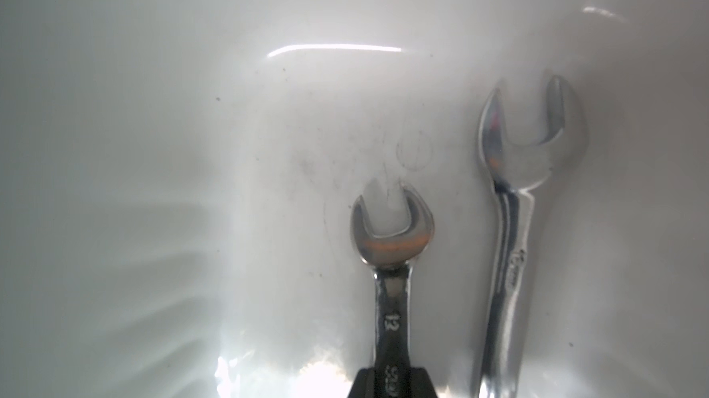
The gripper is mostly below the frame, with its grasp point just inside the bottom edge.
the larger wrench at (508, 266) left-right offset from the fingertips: 4.3 cm right
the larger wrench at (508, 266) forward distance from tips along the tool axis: 1.4 cm
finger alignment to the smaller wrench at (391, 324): 0.4 cm right / 2.6 cm up
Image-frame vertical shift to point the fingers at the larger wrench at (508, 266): up
